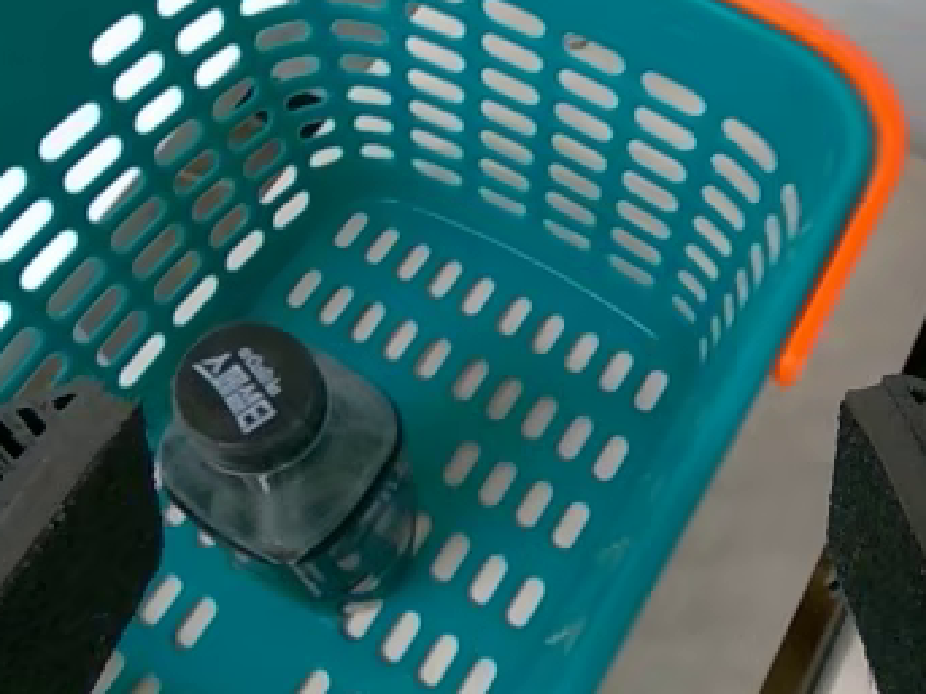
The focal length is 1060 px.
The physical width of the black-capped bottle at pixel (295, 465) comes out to 0.065 m.
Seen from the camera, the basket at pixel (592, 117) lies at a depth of 0.413 m.
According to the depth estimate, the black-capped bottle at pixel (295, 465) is 0.305 m from the camera.
